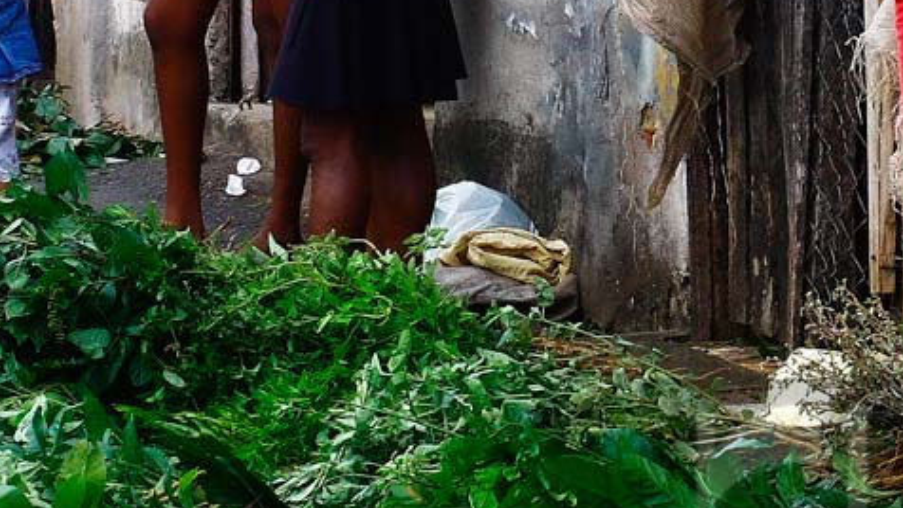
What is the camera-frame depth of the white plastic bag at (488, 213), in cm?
643.8
